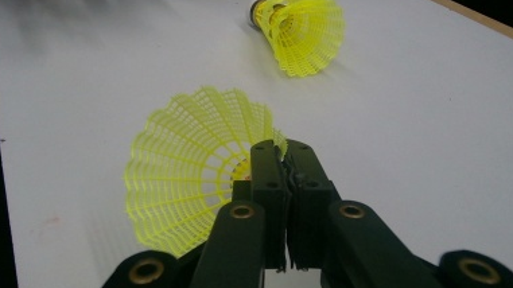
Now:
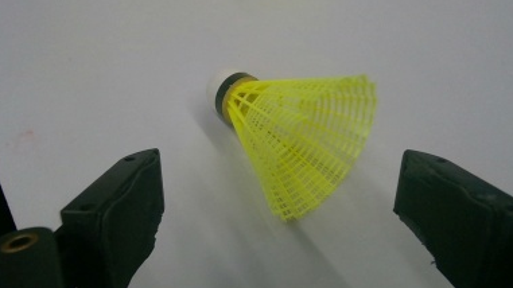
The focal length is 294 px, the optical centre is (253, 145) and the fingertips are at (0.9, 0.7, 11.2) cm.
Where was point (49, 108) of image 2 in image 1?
[79, 193]
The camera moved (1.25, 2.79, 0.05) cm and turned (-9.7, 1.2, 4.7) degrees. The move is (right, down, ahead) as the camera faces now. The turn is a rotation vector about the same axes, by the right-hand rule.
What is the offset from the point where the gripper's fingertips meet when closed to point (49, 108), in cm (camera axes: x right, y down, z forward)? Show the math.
In image 1: (79, 193)
Lens distortion: small
Corrected for the turn = (79, 193) rotated by (9.7, -1.2, -4.7) degrees = (76, 157)
Disparity in y = 157 - 108 = 49 px
Pixels from centre = 157 - 145 = 12 px
Depth = (focal length · move down - pixels from centre · move ahead) / disparity = (294 · 2.79 - 12 · 0.05) / 49 = (820.26 - 0.6) / 49 = 819.66 / 49 = 16.7 cm
Right of the camera ≈ -11.8 cm
Down from the camera ≈ -2.1 cm
Offset = (right, down, depth) - fingertips = (-11.8, -2.1, 16.7) - (0.9, 0.7, 11.2) = (-12.7, -2.8, 5.5) cm
Between the fingers? no
